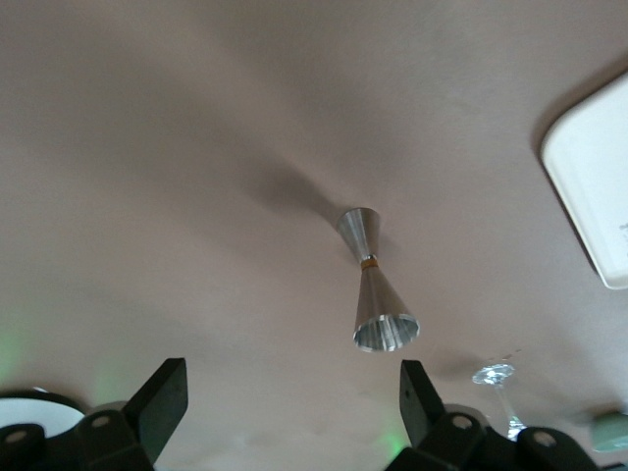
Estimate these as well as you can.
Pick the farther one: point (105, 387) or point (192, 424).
Point (192, 424).
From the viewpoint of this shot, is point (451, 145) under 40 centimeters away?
Yes.
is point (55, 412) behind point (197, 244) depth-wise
Yes.
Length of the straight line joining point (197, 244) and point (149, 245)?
Roughly 4 centimeters.
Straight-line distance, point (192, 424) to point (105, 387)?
Roughly 19 centimeters.
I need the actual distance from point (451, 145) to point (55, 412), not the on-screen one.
Roughly 60 centimeters.
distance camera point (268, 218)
Roughly 33 centimeters.
